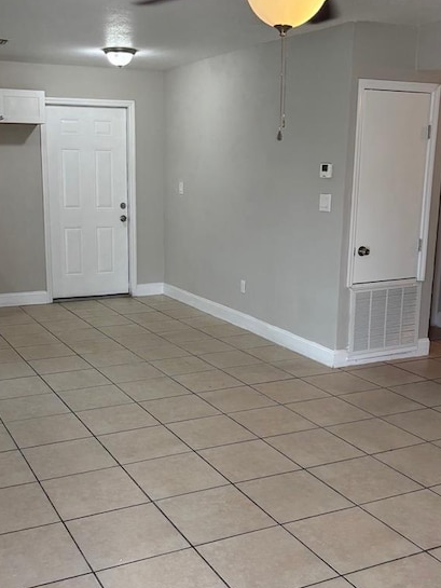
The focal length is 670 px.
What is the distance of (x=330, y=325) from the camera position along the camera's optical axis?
197 inches

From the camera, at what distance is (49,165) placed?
690 centimetres

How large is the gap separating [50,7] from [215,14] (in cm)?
104

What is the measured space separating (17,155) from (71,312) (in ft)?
5.47

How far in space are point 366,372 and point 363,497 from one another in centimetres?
194

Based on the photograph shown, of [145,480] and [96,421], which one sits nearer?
[145,480]

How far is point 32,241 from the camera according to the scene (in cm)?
690

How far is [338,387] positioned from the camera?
14.9 ft

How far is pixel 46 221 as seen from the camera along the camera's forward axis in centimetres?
694

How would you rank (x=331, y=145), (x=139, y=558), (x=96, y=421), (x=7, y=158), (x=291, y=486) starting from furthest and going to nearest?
1. (x=7, y=158)
2. (x=331, y=145)
3. (x=96, y=421)
4. (x=291, y=486)
5. (x=139, y=558)

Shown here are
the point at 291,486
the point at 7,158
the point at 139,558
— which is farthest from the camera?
the point at 7,158

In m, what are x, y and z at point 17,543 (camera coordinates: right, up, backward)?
(-0.80, -0.99, -2.58)

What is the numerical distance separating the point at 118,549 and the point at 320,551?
793mm

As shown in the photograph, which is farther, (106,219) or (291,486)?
(106,219)

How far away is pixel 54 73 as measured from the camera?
6698 millimetres

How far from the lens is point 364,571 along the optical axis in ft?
8.16

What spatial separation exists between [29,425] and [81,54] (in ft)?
12.1

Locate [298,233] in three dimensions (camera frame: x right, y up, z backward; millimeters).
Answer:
(602, 468, -5271)

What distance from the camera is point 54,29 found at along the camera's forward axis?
4.89 metres

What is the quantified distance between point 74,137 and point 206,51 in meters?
1.87

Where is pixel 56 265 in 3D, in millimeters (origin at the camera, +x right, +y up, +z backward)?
(-1758, 299, -7104)

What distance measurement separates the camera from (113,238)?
7362mm

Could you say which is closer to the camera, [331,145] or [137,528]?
[137,528]
